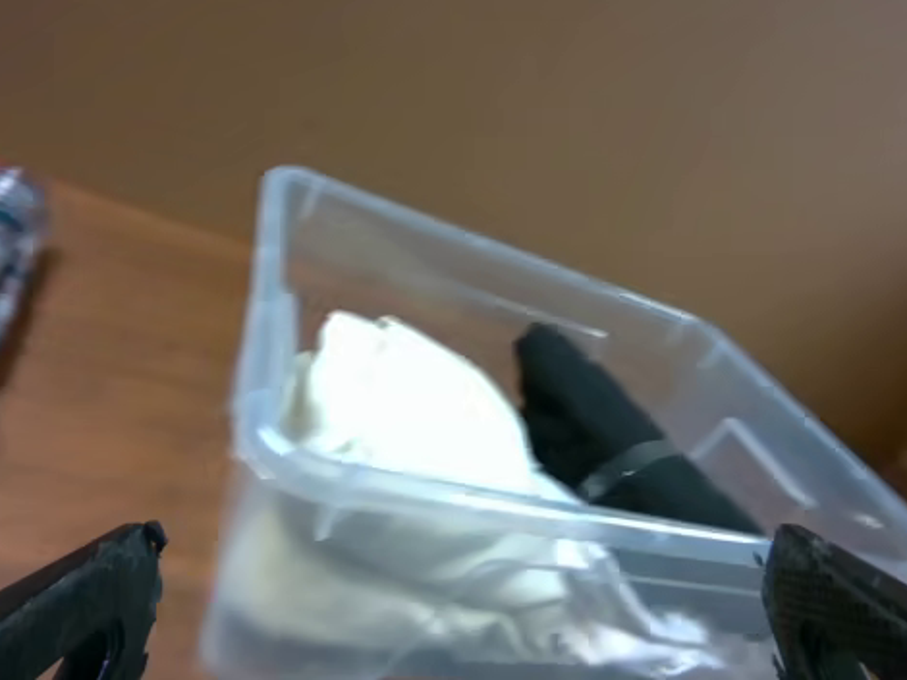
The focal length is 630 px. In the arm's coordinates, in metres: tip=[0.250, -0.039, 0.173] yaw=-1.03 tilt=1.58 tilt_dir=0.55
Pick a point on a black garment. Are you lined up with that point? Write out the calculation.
Black garment: at (591, 420)
Where the gripper would land if lowered vertically: below the picture
Error right in the picture: about 0.134 m
Error up in the picture: about 0.260 m
Picture right, in the arm's axes = (cos(yaw), sin(yaw)) = (cos(-1.03), sin(-1.03)) = (0.515, -0.857)
Picture up, in the arm's axes = (-sin(yaw), cos(yaw)) = (0.857, 0.515)
Move = error right * picture right + error up * picture up = 0.134 * (0.515, -0.857) + 0.260 * (0.857, 0.515) = (0.292, 0.019) m
New position = tip + move = (0.250, -0.039) + (0.292, 0.019) = (0.542, -0.020) m
Length of the move = sqrt(0.292^2 + 0.019^2) = 0.293 m
Lined up (within 0.02 m)? 0.293 >= 0.02, so no
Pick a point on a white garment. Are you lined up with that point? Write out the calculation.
White garment: at (408, 402)
Where the gripper would land if lowered vertically: below the picture
Error right in the picture: about 0.016 m
Error up in the picture: about 0.204 m
Picture right, in the arm's axes = (cos(yaw), sin(yaw)) = (cos(-1.03), sin(-1.03)) = (0.515, -0.857)
Picture up, in the arm's axes = (-sin(yaw), cos(yaw)) = (0.857, 0.515)
Move = error right * picture right + error up * picture up = 0.016 * (0.515, -0.857) + 0.204 * (0.857, 0.515) = (0.183, 0.091) m
New position = tip + move = (0.250, -0.039) + (0.183, 0.091) = (0.433, 0.052) m
Length of the move = sqrt(0.183^2 + 0.091^2) = 0.204 m
Lined up (within 0.02 m)? 0.204 >= 0.02, so no
